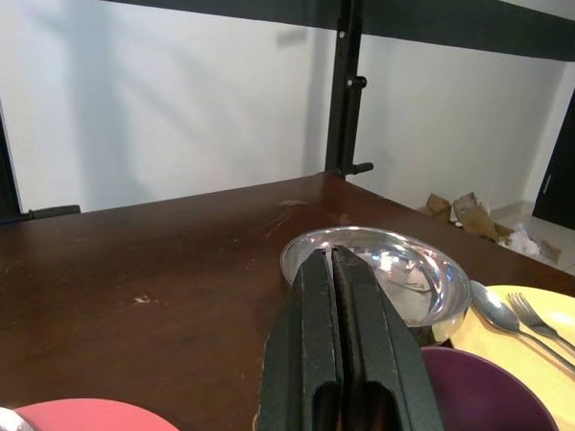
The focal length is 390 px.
Given the purple cup seen at (488, 395) and the surface at (360, 355), return the one closer to the camera. Reply in plain English.
Answer: Looking at the purple cup seen at (488, 395) and the surface at (360, 355), what sits nearer the lens is the surface at (360, 355).
1.2 inches: is the surface at (371, 402) farther than that from the camera?
Answer: yes
How much further from the camera does the surface at (8, 270) appear to be than the surface at (522, 416)? Reply in plain English.
Answer: The surface at (8, 270) is more remote from the camera than the surface at (522, 416) by 8.6 inches.
What depth does the camera see the surface at (65, 117) at? Reply in plain English.
Answer: The camera's distance to the surface at (65, 117) comes out to 31.6 inches.
please estimate depth for the surface at (123, 124)
Reply in plain English.
Answer: From where the picture was taken, the surface at (123, 124) is about 34.2 inches away.
How far is it from the surface at (8, 270) over to the purple cup seen at (488, 395)? Reply in plain English.
Answer: Straight-line distance, the surface at (8, 270) to the purple cup seen at (488, 395): 19.0 inches.
Need depth of the surface at (63, 104) from the camera. Reply in plain English.
Answer: The estimated depth of the surface at (63, 104) from the camera is 31.0 inches.
